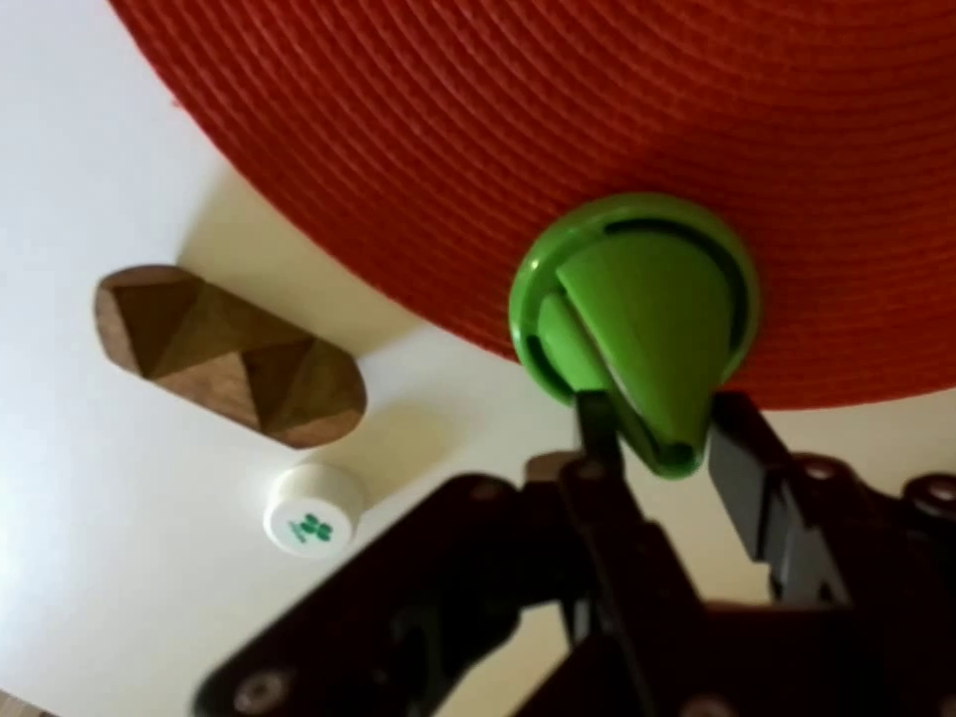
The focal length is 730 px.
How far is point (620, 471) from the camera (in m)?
0.13
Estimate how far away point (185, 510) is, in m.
0.26
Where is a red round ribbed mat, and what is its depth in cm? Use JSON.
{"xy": [374, 110], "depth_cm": 18.5}
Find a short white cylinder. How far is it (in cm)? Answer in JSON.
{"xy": [310, 502], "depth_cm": 23.6}
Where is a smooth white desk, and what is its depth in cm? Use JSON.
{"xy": [15, 200], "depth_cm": 19.5}
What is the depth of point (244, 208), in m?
0.20
